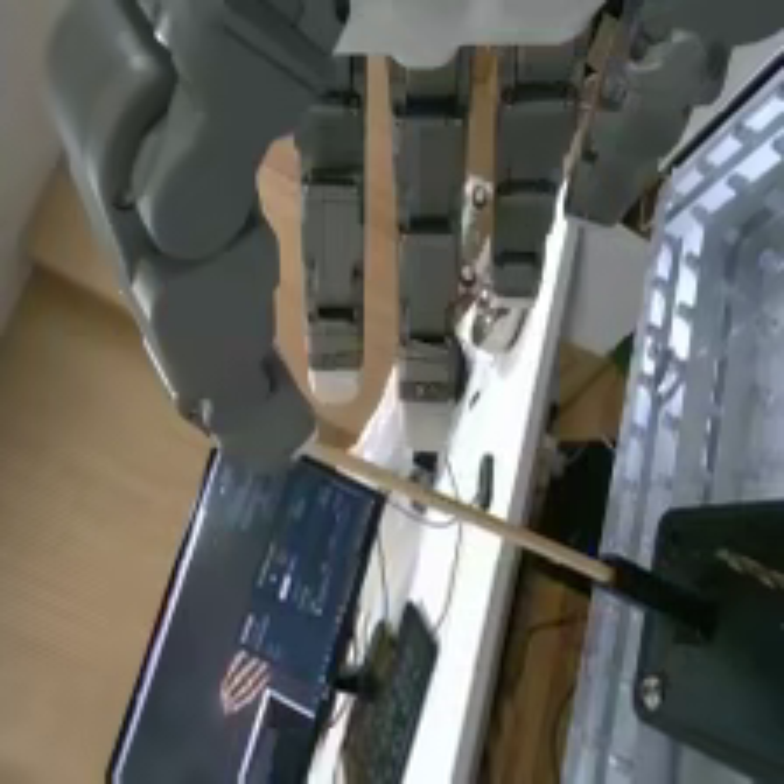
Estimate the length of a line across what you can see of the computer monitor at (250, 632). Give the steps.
Real size ≈ 32.7 cm
Edges: (166, 605), (342, 663)
Size in pixels = √((342 - 166)² + (663 - 605)²) = 185 px
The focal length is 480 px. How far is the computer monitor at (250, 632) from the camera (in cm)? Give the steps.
Distance = focal length × real size / size in pixels = 480 × 32.7 / 185 = 84.8 cm
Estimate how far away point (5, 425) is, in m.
2.466
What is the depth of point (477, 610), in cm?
56.4
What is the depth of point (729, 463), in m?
0.213
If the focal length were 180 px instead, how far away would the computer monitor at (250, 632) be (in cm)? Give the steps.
Distance = focal length × real size / size in pixels = 180 × 32.7 / 185 = 31.8 cm
